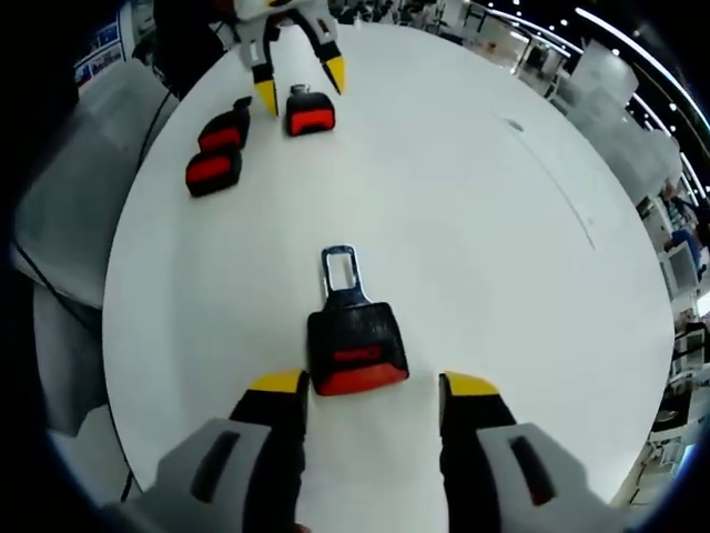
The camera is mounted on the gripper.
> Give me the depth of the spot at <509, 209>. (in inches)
approximately 8.1 inches
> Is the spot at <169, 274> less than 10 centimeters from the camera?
no
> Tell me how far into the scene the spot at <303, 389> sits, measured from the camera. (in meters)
approximately 0.090 meters
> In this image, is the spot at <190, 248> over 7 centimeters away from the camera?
yes
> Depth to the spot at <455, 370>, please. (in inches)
approximately 5.5 inches
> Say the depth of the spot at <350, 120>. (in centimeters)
approximately 23.6 centimeters
